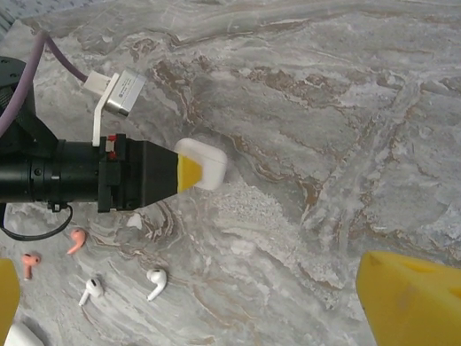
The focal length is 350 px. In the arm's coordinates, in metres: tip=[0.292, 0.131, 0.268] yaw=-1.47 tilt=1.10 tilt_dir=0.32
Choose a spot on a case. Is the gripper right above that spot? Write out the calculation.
Case: pixel (213, 167)
Spot straight below the gripper: (310, 343)
Gap right in the picture ~ -0.056 m
Gap up in the picture ~ 0.155 m
Picture right, in the arm's axes = (cos(yaw), sin(yaw)) = (cos(-1.47), sin(-1.47)) = (0.101, -0.995)
Picture up, in the arm's axes = (-sin(yaw), cos(yaw)) = (0.995, 0.101)
Move = gap right * picture right + gap up * picture up = -0.056 * (0.101, -0.995) + 0.155 * (0.995, 0.101) = (0.149, 0.071) m
Goal = tip + move = (0.292, 0.131) + (0.149, 0.071) = (0.441, 0.202) m
Length of the move = sqrt(0.149**2 + 0.071**2) = 0.165 m
Lined up (within 0.02 m)? 0.165 >= 0.02, so no
